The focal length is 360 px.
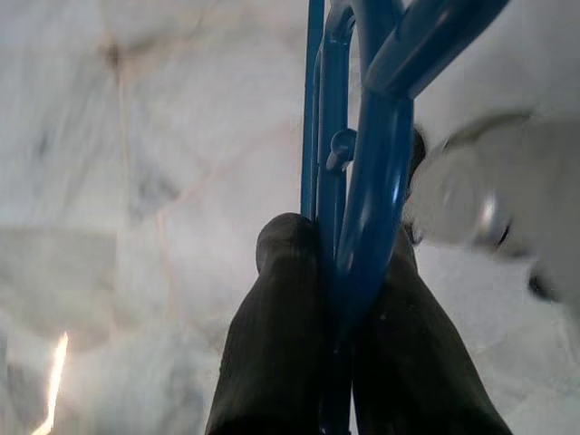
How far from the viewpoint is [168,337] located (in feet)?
2.231

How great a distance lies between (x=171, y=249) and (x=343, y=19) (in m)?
0.597

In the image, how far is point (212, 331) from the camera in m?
0.669

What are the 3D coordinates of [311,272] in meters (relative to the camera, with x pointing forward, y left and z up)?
(0.069, -0.004, -0.010)

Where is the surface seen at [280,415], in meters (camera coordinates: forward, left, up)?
(0.063, 0.002, -0.034)

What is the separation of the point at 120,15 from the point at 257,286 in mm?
682

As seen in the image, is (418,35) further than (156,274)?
No

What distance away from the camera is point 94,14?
59.2 centimetres

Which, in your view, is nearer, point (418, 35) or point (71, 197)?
point (418, 35)

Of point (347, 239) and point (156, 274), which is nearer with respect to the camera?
point (347, 239)

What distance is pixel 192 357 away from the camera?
687 mm

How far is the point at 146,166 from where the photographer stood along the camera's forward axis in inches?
24.63

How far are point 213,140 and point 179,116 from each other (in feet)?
0.229

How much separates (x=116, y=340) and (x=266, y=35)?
24.55 inches

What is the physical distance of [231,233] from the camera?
2.055ft

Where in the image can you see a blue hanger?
(377, 162)

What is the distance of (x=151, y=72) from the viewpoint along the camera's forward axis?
1.960 ft

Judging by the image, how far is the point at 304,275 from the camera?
0.220 feet
